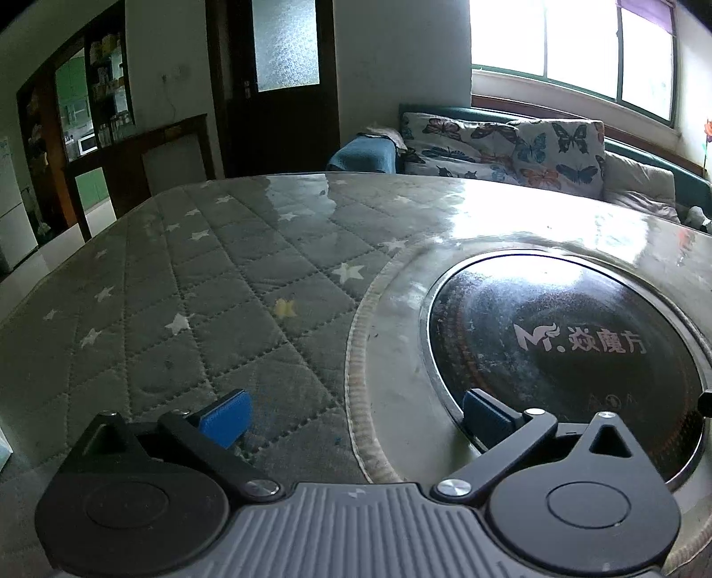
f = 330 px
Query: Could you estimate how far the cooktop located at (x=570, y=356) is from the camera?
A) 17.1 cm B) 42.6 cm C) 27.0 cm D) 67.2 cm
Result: A) 17.1 cm
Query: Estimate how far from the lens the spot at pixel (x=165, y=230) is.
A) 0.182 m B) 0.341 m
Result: B) 0.341 m
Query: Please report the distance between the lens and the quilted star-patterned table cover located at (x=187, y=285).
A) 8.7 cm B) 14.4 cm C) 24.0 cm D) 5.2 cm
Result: C) 24.0 cm
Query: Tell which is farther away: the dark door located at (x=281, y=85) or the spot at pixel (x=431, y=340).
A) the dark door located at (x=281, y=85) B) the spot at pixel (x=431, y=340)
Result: A) the dark door located at (x=281, y=85)
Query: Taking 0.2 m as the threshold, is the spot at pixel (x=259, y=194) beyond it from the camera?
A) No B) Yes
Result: B) Yes
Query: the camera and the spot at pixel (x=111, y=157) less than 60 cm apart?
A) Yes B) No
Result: B) No
